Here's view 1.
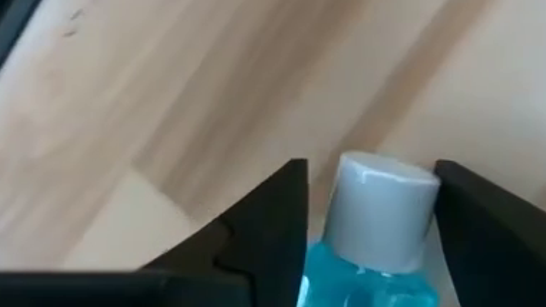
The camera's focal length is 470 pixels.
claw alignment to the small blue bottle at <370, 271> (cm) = left 0.2, down 1.2
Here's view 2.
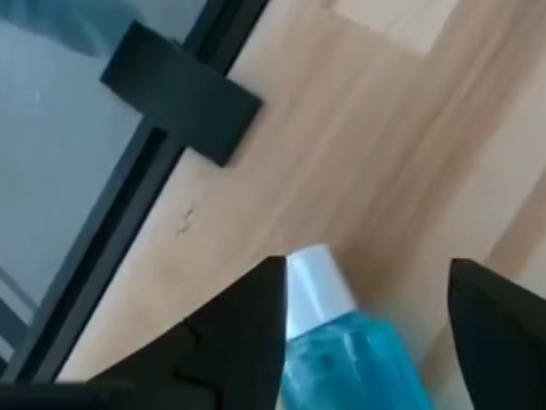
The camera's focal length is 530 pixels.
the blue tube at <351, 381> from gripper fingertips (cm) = 3.1
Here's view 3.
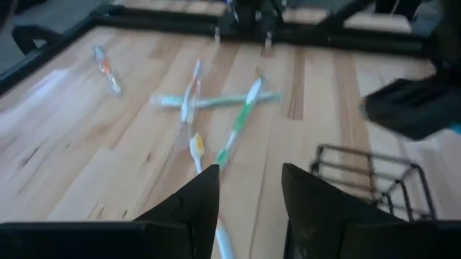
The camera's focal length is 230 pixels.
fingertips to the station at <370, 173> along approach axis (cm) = 15.0
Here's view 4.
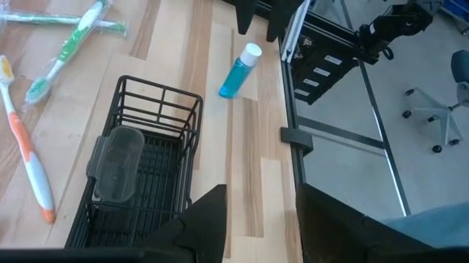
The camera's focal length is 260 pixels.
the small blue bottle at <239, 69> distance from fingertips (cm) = 27.2
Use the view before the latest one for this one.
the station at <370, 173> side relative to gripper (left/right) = right
